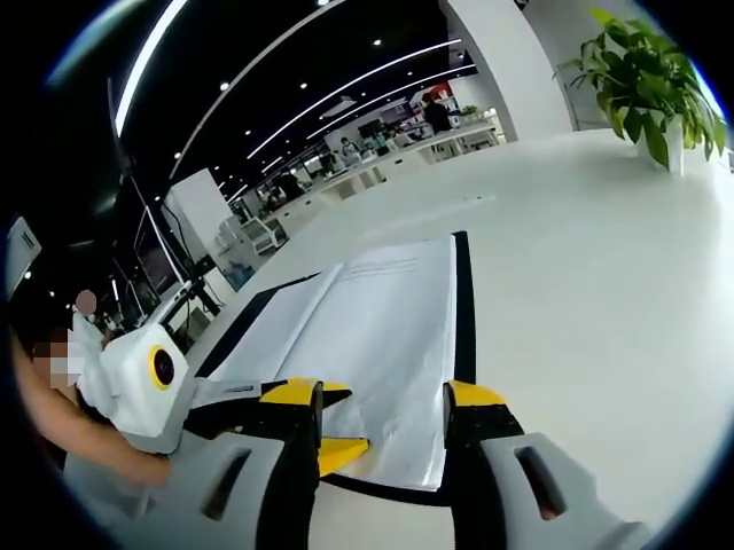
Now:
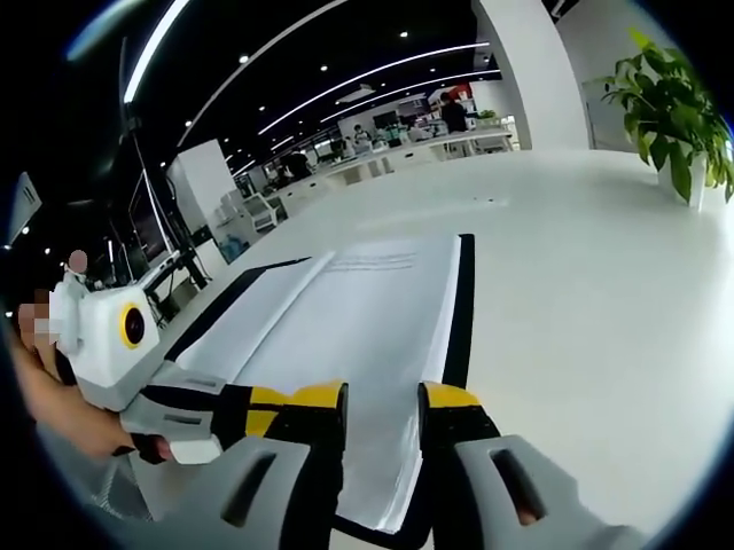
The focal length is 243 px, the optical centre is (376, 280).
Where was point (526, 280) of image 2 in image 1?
[521, 267]
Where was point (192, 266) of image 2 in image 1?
[203, 294]
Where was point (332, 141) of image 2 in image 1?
[320, 156]
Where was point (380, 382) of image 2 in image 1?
[400, 373]
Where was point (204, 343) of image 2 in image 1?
[229, 365]
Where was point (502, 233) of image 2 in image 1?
[495, 227]
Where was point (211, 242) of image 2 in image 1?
[216, 270]
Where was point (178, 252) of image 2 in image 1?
[189, 282]
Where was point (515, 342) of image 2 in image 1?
[516, 323]
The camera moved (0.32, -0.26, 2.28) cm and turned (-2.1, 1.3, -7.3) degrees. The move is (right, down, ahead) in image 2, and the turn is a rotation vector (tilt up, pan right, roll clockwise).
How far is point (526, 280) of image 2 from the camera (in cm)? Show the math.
In image 1: (521, 267)
Lens distortion: too large to triangulate
Estimated depth ≈ 19.2 cm
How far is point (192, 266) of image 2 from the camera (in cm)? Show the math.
In image 1: (203, 294)
Lens distortion: too large to triangulate
Estimated depth ≈ 60.8 cm
